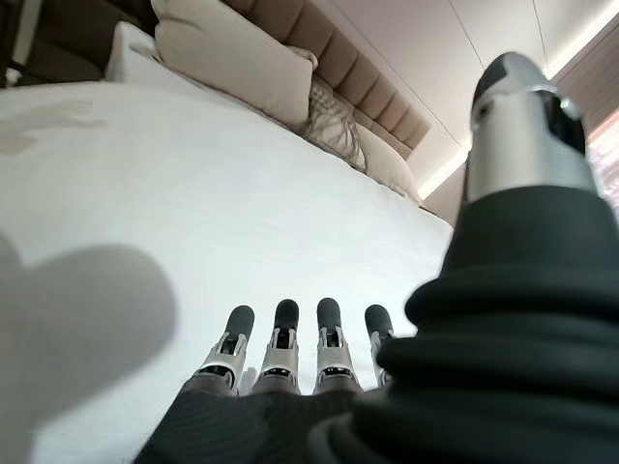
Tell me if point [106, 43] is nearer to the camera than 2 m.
yes

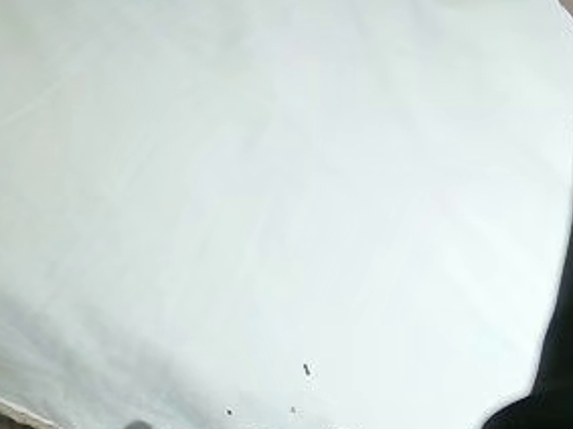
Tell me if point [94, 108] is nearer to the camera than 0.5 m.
yes

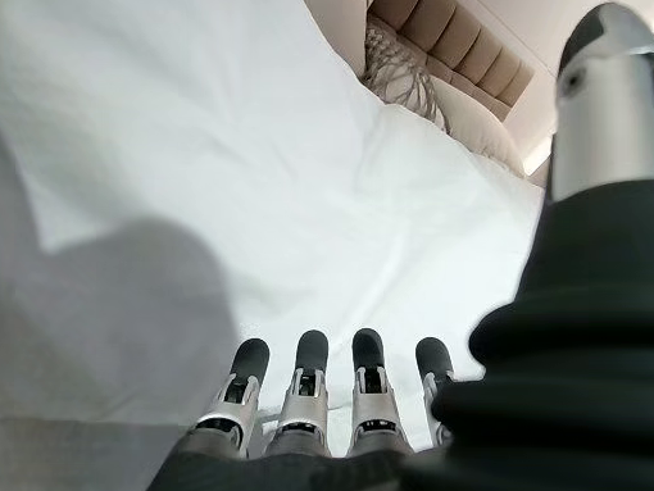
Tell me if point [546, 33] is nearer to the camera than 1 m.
no

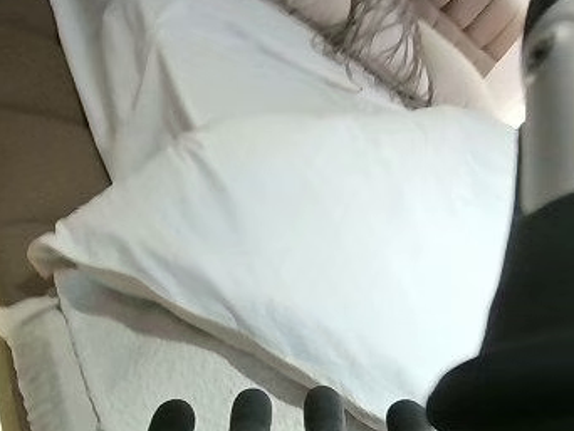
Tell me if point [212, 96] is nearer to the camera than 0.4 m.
no

